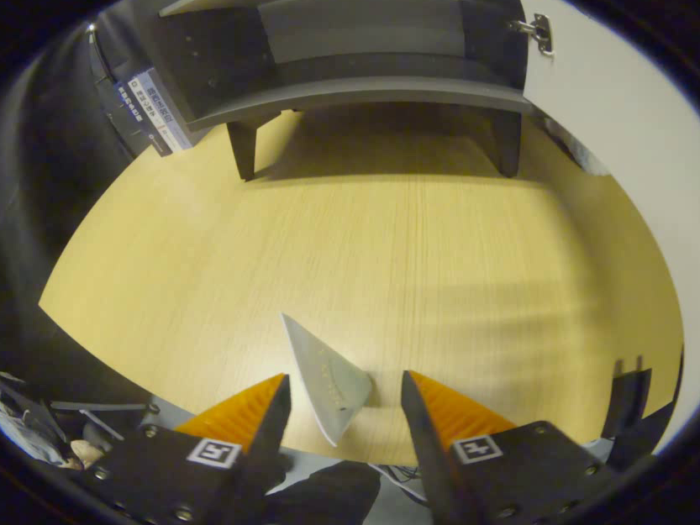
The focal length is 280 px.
The camera is separated from pixel 514,382 by 0.165 meters.
Relative to the camera, pixel 292,164 sits at a depth of 0.340 meters.
Pixel 512,105 lies at a distance from pixel 489,277 of about 0.182 meters.
The scene depth at pixel 357,165 is 0.318 meters.
From pixel 242,84 to pixel 514,382 it is 0.468 meters.
